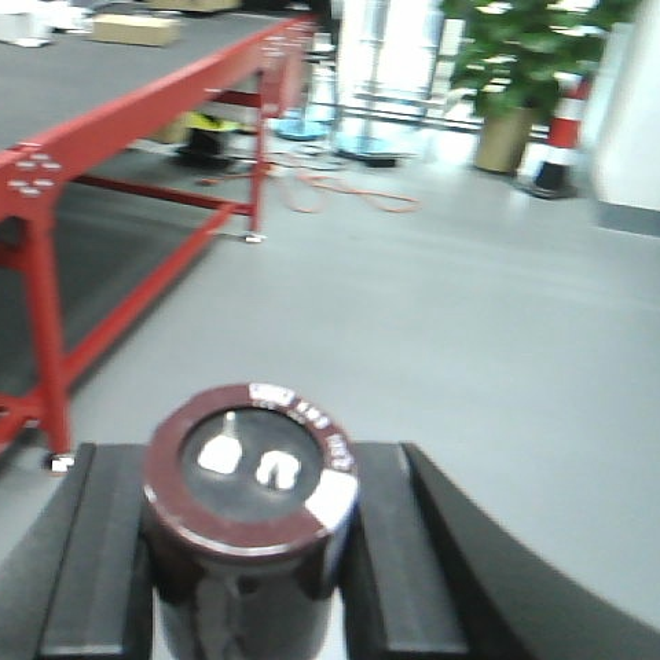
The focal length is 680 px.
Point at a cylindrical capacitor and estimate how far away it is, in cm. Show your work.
Pixel: (250, 487)
Endpoints: (146, 521), (348, 521)
Size in the image = 348 − 146 = 202 px
Actual size ≈ 2.7 cm
Depth = focal length × actual size / size in the image = 680 × 2.7 / 202 = 9.1 cm
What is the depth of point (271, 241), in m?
2.618
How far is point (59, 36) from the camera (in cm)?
205.3
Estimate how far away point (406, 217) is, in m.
2.855
